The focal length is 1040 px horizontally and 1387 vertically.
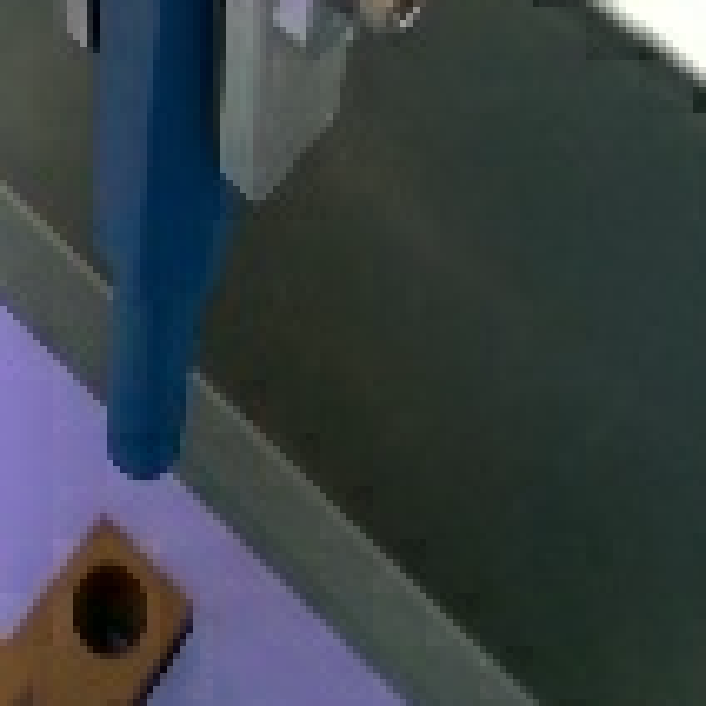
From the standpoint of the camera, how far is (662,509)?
310 mm

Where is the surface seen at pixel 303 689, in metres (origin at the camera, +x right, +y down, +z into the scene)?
(-0.013, 0.064, 0.269)

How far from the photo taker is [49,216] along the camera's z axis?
380 mm

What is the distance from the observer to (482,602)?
34.6 centimetres

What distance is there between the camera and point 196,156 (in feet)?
0.48

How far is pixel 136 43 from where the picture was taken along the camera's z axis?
0.13 m

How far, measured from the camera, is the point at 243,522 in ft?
1.14

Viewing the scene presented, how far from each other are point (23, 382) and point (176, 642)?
0.243ft

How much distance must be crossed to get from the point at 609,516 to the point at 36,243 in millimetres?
208

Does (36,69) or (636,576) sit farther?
(36,69)

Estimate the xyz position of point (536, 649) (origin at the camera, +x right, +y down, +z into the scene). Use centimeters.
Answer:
(5.4, 6.8, 34.2)

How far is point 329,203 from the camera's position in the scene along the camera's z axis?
0.33 meters

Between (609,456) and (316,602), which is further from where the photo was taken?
(316,602)

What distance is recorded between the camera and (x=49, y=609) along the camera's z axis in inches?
9.88

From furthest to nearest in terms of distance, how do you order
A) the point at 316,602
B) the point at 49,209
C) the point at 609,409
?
the point at 49,209
the point at 316,602
the point at 609,409

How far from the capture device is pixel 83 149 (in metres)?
0.36

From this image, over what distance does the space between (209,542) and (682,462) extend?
0.13 metres

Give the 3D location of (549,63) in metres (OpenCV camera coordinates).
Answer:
(0.050, -0.057, 0.284)

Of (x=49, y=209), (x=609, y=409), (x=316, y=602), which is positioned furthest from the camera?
(x=49, y=209)

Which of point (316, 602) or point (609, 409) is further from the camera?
point (316, 602)

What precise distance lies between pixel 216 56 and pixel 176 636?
0.502 ft

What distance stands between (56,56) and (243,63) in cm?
25.0

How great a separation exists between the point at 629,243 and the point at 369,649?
0.407 feet
